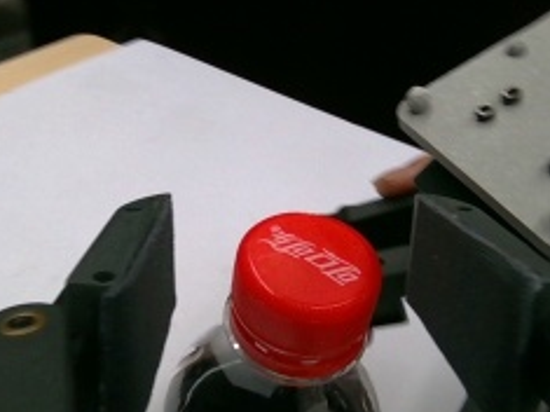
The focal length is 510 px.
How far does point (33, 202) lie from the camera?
396 mm

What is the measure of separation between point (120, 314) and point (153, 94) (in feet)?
1.617

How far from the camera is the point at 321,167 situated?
1.575 ft

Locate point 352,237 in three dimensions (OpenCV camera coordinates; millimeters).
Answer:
(17, 7, 111)

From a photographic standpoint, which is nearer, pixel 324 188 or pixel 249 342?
pixel 249 342

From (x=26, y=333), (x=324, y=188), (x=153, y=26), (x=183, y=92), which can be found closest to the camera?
(x=26, y=333)

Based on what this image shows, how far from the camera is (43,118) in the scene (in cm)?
48.1

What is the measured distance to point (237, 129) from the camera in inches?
20.07

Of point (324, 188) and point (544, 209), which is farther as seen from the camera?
point (324, 188)

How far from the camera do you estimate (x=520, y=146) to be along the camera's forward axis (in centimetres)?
11.0

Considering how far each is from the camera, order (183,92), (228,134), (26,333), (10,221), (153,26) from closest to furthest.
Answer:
(26,333)
(10,221)
(228,134)
(183,92)
(153,26)

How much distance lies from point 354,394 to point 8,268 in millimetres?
298

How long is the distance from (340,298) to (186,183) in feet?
1.151

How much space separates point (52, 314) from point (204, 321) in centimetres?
26.9

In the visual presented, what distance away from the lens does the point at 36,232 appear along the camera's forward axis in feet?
1.221

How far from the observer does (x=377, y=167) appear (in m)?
0.491

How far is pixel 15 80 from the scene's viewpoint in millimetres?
555

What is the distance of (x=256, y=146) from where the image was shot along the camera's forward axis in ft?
1.610

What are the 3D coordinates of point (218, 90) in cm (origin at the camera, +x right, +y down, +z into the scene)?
(-6.2, -12.7, 56.3)

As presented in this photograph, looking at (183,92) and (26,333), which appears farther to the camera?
(183,92)

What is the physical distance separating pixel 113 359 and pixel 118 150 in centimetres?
40.8

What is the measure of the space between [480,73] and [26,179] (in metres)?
0.387

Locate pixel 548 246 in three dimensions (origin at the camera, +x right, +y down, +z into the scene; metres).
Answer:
(0.052, 0.008, 0.098)
